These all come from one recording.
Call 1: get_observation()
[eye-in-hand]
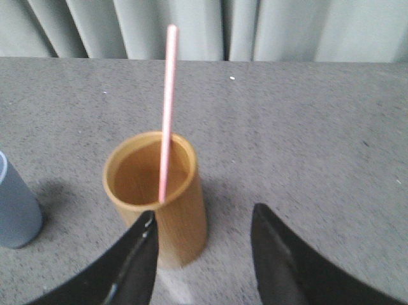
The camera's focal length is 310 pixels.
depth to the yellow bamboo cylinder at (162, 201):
24.5 centimeters
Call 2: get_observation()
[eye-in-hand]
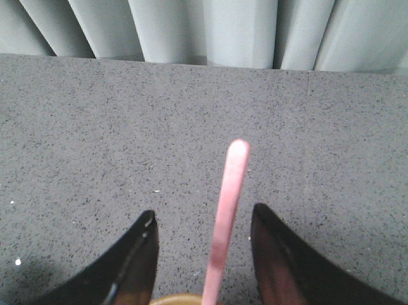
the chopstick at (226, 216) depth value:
13.1 centimeters
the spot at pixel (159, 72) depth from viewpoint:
44.3 centimeters
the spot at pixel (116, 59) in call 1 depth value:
61.0 centimeters
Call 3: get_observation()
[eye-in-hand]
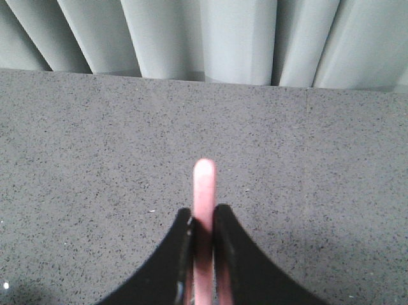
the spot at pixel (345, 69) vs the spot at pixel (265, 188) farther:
the spot at pixel (345, 69)
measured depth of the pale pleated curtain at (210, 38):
40.4 centimeters
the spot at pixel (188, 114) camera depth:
40.4 centimeters
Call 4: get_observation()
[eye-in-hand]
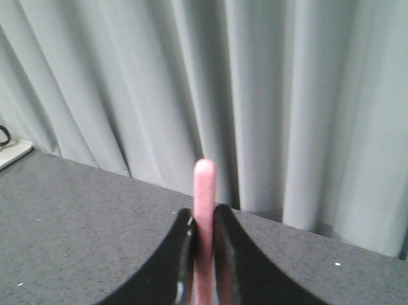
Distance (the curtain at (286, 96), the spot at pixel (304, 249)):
25.8 centimeters
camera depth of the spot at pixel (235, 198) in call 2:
12.6 centimeters
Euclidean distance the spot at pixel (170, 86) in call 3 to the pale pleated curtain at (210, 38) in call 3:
8.5 centimeters
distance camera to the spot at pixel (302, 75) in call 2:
41.0 centimeters
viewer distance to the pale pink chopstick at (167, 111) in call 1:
27.7 centimeters
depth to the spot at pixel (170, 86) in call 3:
43.8 centimeters
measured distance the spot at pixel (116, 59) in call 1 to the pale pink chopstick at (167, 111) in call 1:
38.6 centimeters
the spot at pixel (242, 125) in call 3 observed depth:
38.5 centimeters
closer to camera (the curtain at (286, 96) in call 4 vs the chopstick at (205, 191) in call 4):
the chopstick
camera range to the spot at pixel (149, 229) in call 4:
59.7 centimeters
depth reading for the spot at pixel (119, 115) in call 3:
41.4 centimeters
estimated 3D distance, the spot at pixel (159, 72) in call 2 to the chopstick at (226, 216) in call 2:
34.6 centimeters
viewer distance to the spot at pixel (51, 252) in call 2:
31.3 centimeters
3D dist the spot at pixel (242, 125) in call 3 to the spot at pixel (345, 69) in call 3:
14.1 centimeters
